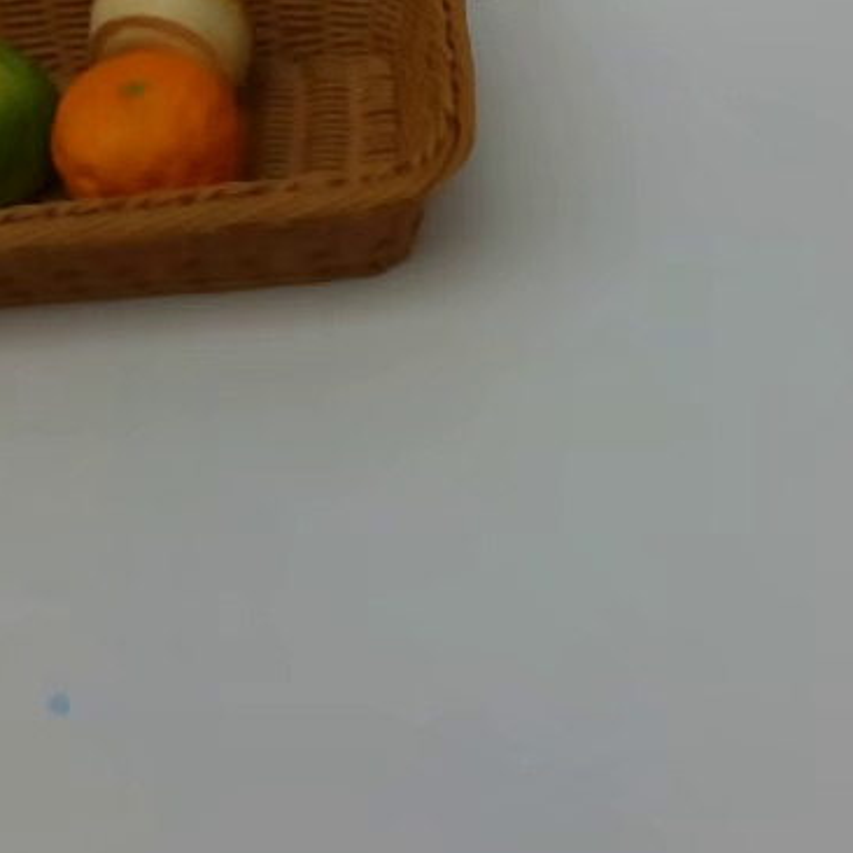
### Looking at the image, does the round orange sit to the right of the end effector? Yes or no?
No

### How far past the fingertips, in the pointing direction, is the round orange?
About 42.5 centimetres

